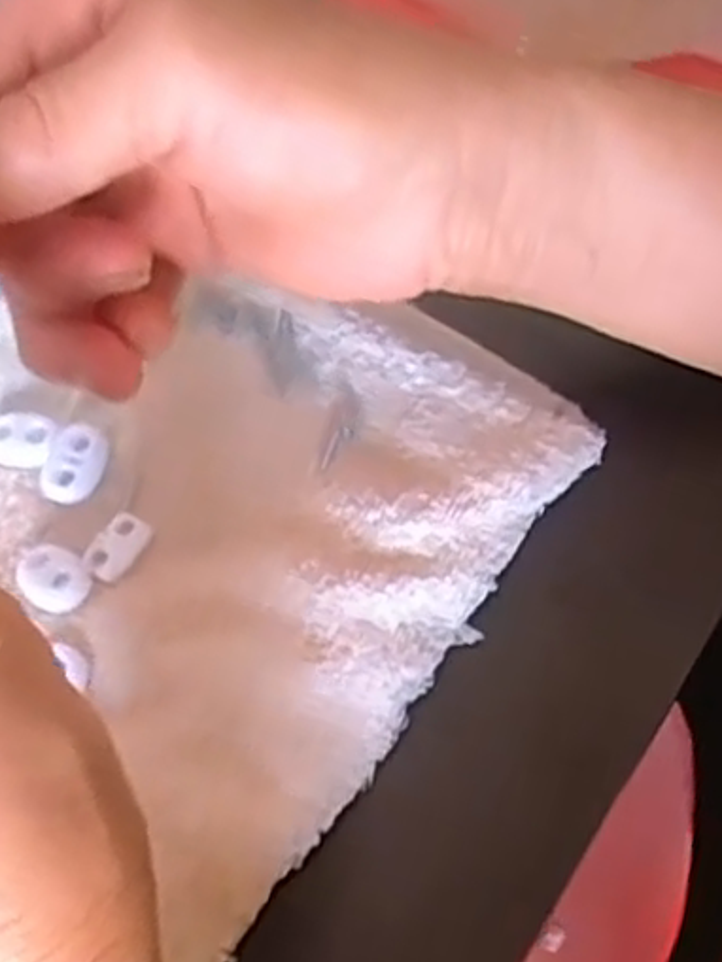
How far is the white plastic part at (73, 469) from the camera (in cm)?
33.0
